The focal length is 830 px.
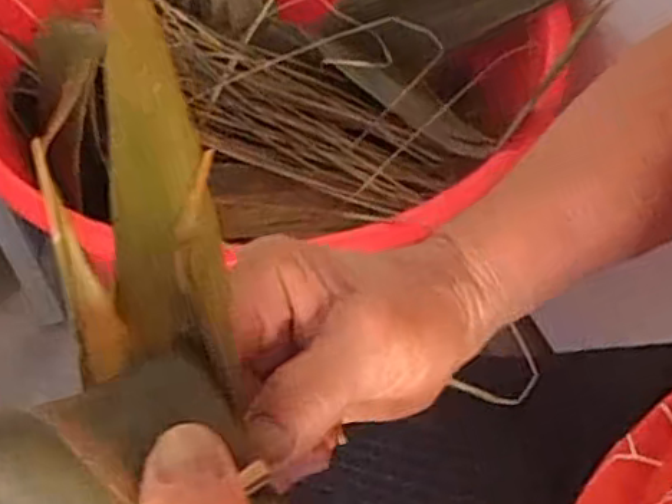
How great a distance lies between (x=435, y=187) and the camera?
0.73 meters

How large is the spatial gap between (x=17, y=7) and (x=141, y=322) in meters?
0.64

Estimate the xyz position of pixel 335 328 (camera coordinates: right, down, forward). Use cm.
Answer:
(0.0, 2.3, 24.9)

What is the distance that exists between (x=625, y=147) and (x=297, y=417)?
170mm

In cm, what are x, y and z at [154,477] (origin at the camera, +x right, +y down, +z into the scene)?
(-4.0, 4.9, 18.2)

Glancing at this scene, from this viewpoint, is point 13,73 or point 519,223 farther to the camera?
point 13,73

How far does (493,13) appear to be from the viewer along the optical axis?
722 millimetres

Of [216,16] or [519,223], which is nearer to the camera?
[519,223]

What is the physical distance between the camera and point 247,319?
0.841 feet

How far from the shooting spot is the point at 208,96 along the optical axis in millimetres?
783

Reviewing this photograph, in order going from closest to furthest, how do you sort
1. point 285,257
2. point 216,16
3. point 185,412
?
point 185,412, point 285,257, point 216,16

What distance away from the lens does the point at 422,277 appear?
268 millimetres

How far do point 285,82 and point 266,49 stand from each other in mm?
55

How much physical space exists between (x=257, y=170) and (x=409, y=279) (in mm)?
502

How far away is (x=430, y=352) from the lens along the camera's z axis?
25.2 centimetres

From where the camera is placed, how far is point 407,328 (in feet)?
0.82

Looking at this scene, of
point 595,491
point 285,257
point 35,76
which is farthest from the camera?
point 35,76

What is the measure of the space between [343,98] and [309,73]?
0.150 feet

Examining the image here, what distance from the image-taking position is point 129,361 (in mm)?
224

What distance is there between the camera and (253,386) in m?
0.25

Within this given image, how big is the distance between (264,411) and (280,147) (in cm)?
53.6

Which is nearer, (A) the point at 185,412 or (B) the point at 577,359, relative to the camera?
(A) the point at 185,412

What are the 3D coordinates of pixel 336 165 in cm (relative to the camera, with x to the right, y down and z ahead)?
(0.0, -7.8, 74.2)
